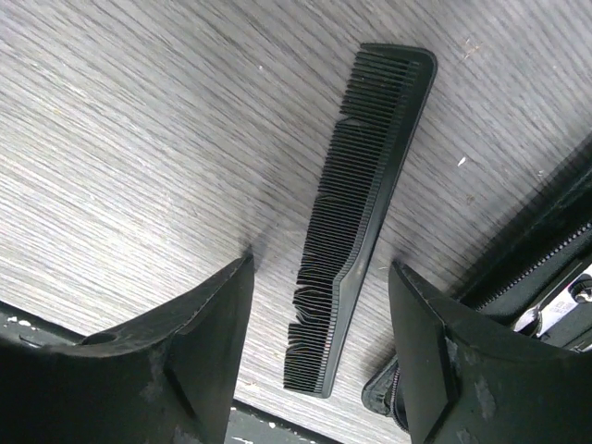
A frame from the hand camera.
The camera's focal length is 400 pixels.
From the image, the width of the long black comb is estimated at 2.4 centimetres.
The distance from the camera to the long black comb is 10.4 centimetres.
